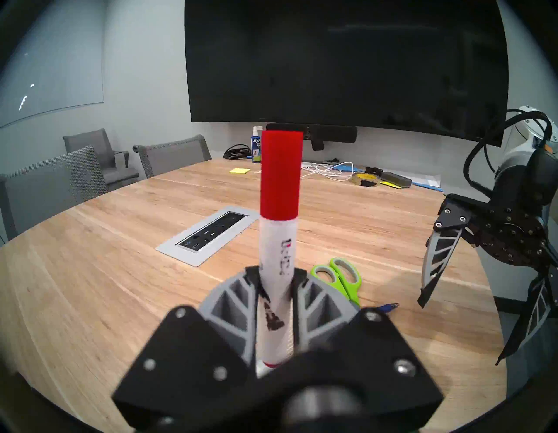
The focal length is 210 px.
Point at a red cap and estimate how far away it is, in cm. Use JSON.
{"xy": [281, 146], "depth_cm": 8.0}
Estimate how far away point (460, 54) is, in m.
0.620
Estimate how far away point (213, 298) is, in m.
0.084
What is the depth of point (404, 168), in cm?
100.8
